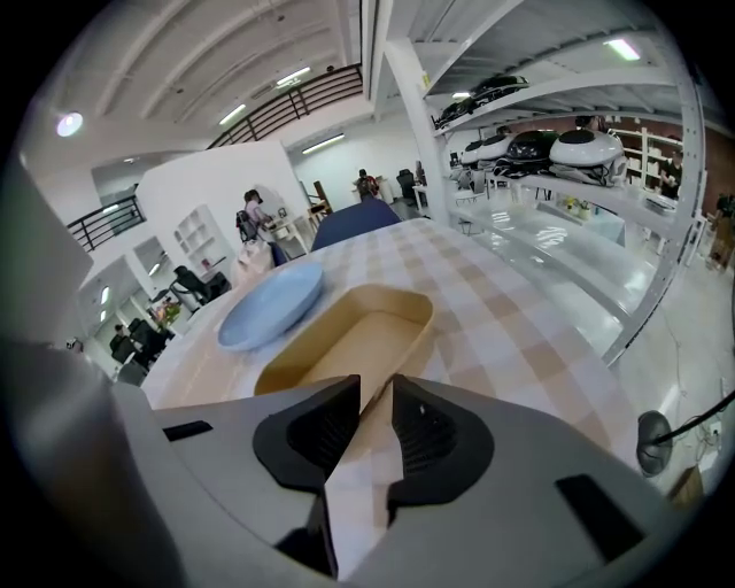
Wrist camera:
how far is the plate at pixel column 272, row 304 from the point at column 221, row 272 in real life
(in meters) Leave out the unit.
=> 3.38
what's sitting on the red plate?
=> the plate is actually light blue, and there's nothing on it.
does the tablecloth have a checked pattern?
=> yes, it's checked
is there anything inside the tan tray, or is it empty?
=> it's empty
